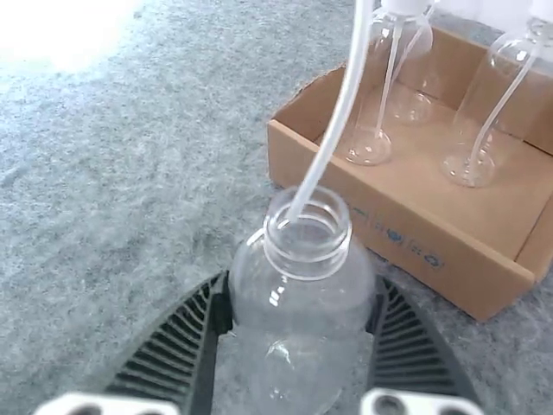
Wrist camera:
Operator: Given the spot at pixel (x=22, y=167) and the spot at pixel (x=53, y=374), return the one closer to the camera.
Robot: the spot at pixel (x=53, y=374)
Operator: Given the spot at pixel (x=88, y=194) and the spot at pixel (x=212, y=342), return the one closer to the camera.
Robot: the spot at pixel (x=212, y=342)
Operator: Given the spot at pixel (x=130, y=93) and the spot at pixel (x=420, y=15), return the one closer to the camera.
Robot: the spot at pixel (x=420, y=15)
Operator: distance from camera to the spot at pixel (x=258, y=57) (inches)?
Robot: 14.1 in
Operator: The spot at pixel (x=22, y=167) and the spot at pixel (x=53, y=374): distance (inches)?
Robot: 6.1 in
